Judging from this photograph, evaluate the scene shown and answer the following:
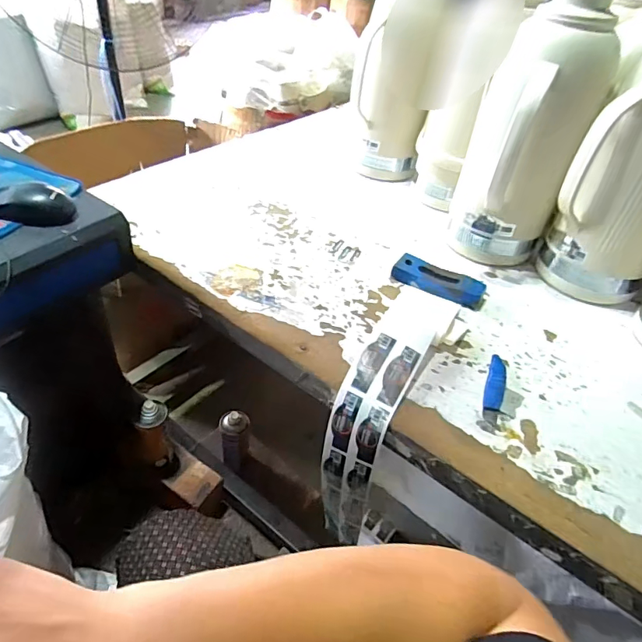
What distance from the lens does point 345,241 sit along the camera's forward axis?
0.80 metres

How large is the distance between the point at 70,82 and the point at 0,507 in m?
2.47

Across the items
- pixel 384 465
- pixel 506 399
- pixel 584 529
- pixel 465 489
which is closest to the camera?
pixel 584 529

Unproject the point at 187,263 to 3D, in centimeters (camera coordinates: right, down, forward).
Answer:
(-20.4, -8.7, 69.7)

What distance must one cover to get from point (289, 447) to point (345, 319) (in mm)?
868

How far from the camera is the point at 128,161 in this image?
1.31 meters

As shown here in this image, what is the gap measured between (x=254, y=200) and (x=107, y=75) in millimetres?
1054

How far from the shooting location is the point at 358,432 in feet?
1.83

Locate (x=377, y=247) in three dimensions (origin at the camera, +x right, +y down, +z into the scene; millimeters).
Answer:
(95, -124, 795)

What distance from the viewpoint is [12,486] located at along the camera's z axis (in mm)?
497

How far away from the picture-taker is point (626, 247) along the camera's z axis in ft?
2.26

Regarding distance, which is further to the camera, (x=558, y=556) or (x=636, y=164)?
(x=636, y=164)

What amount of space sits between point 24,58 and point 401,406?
2638mm

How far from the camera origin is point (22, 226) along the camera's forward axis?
22.99 inches

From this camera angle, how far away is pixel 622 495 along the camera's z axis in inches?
19.35

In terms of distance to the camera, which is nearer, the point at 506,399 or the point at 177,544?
the point at 177,544

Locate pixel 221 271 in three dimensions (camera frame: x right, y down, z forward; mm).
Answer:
(-150, -74, 691)

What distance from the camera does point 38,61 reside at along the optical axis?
7.283 ft

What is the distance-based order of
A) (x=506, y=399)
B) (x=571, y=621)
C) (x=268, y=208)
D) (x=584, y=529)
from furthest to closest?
(x=268, y=208) → (x=571, y=621) → (x=506, y=399) → (x=584, y=529)

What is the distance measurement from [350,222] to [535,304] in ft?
1.11

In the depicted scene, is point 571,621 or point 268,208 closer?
point 571,621

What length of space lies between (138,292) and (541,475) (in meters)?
0.92

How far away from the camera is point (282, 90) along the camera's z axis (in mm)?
1617
